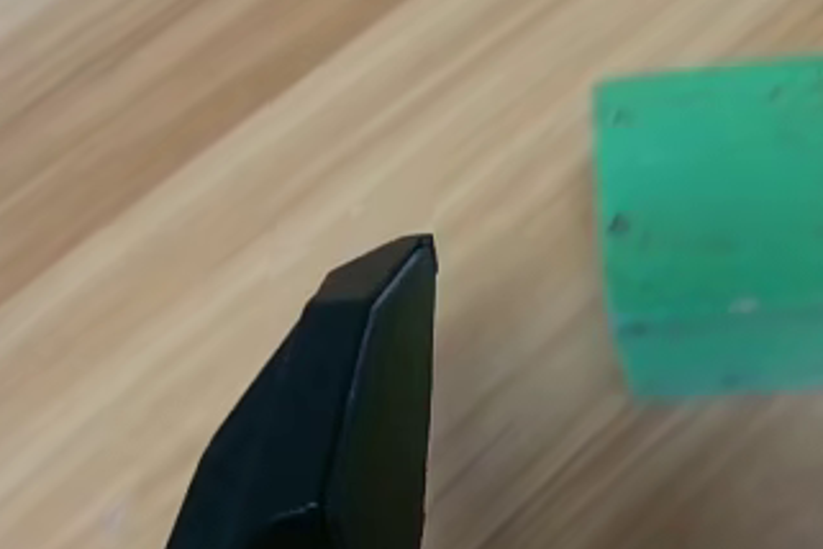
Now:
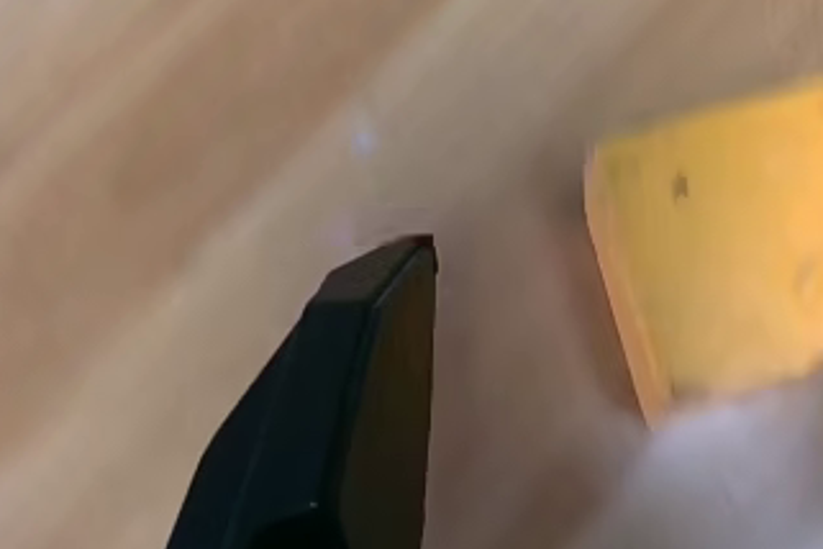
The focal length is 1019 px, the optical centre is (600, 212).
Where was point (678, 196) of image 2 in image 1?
moved
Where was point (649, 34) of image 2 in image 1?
out of view
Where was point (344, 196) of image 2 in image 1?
out of view
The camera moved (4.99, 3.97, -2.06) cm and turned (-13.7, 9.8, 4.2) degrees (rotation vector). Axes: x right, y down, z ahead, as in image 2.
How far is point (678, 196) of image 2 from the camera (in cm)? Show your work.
Same point in image 1: it moved, so can't triangulate
Depth ~ 14.4 cm
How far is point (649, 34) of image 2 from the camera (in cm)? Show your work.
Same point in image 1: out of view, so can't triangulate
Depth ~ 19.3 cm
